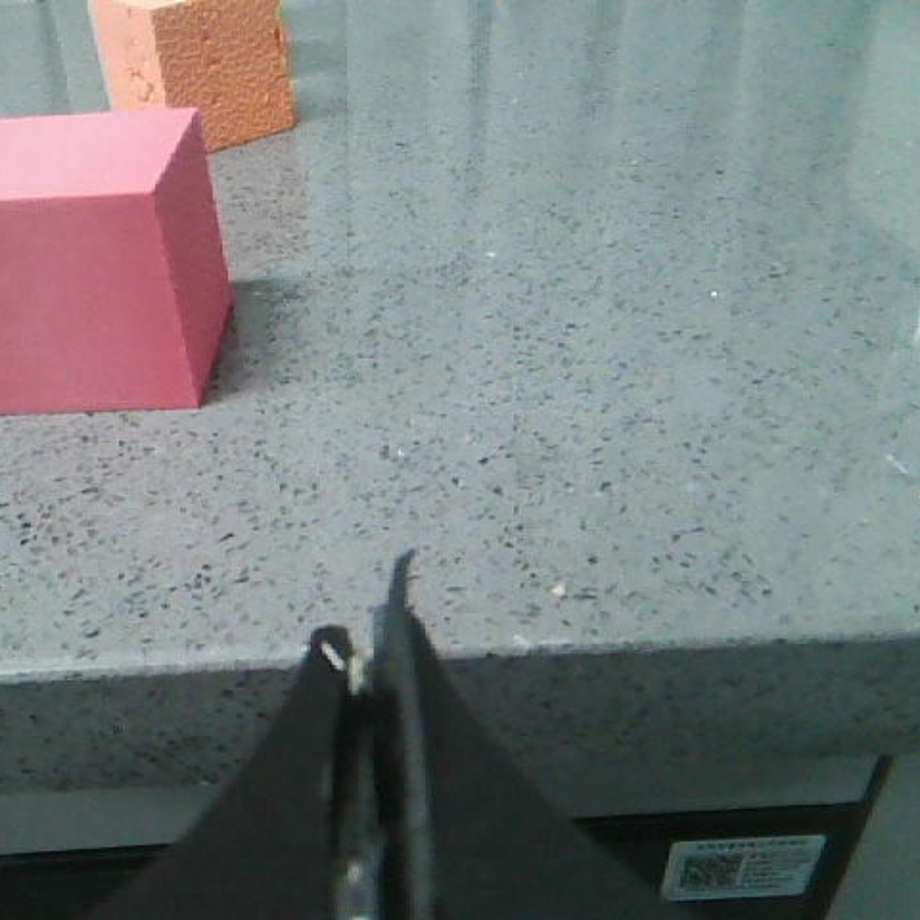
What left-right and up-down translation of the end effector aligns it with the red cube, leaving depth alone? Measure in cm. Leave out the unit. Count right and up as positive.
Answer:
-7.1, 3.2
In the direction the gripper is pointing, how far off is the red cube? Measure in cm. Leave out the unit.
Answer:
12.7
